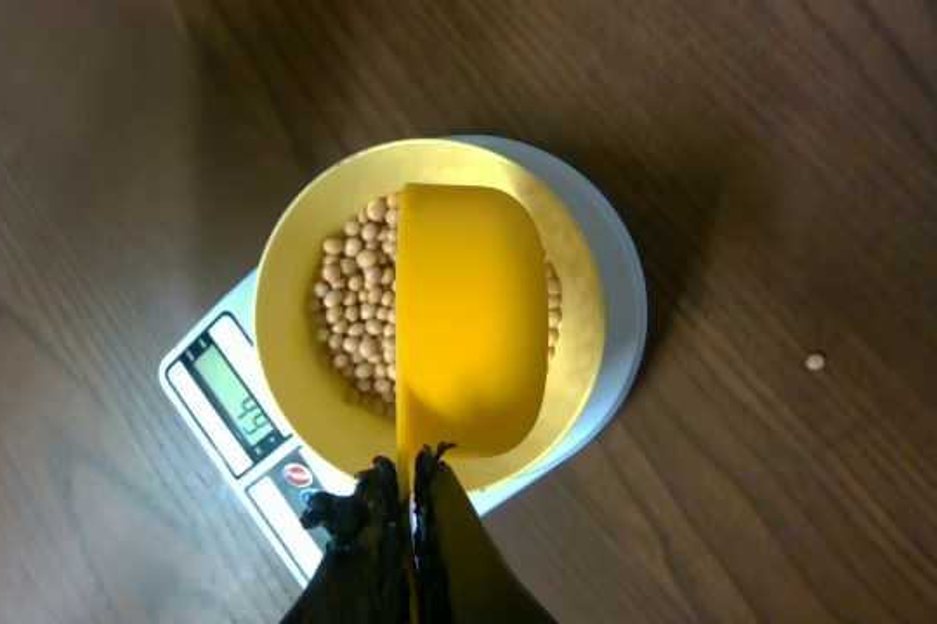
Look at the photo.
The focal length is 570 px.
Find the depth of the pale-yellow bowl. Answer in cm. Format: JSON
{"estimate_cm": 21.0}

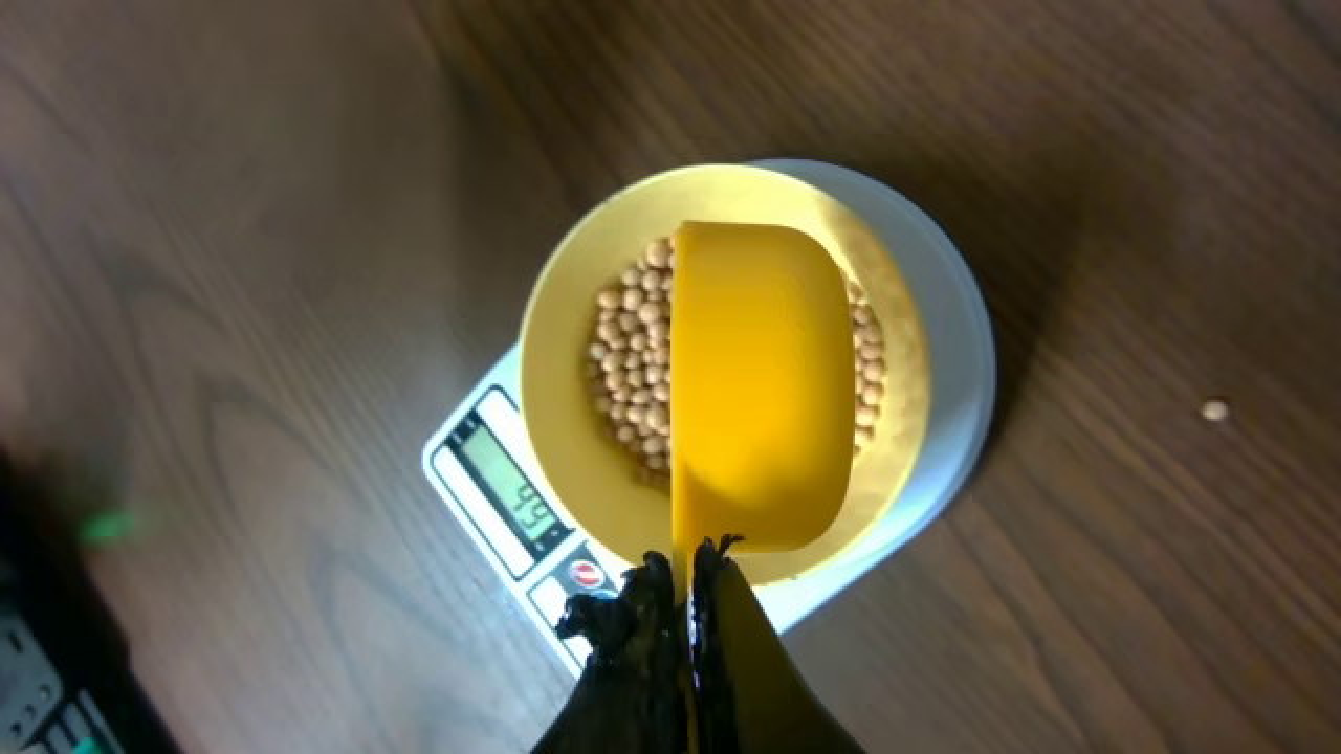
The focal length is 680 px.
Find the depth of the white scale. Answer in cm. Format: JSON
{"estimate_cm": 28.3}

